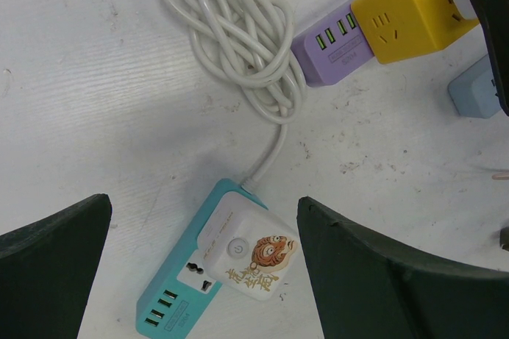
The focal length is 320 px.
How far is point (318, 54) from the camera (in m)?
0.263
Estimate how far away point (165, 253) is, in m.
0.306
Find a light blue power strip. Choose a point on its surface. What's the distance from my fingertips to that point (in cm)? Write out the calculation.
Where the fingertips would meet: pixel (202, 202), depth: about 14.9 cm
Light blue power strip: pixel (471, 88), depth: about 29.8 cm
Forward = object depth - fingertip depth = 29.8 - 14.9 = 14.9 cm
Right of the fingertips: about 25.0 cm
Down from the fingertips: about -9.1 cm
Distance = sqrt(forward^2 + right^2 + down^2) = sqrt(14.9^2 + 25.0^2 + (-9.1)^2) = 30.5 cm
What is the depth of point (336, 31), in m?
0.262
